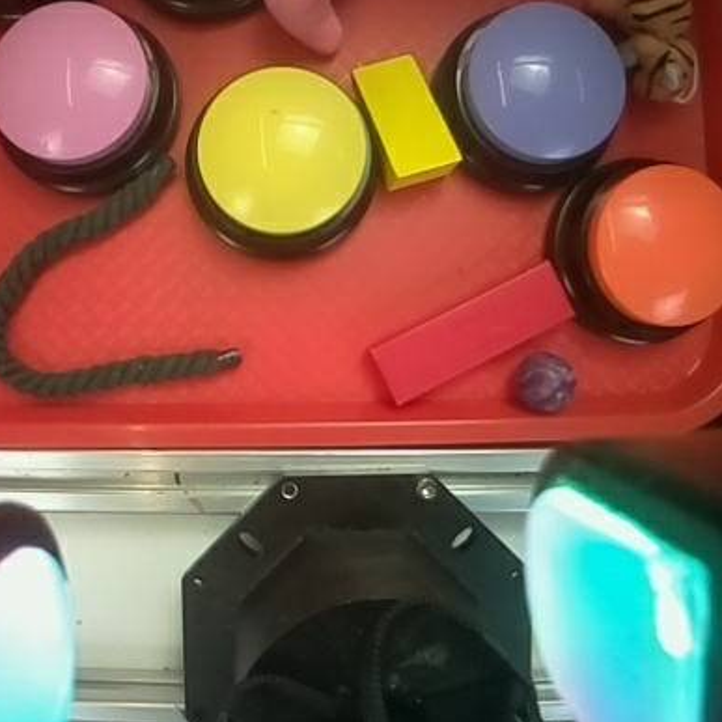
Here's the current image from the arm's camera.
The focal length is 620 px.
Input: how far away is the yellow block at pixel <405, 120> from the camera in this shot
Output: About 27.6 cm.
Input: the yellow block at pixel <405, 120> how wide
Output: Maybe 3.1 cm.
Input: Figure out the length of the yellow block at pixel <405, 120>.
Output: Roughly 5.9 cm at its longest.
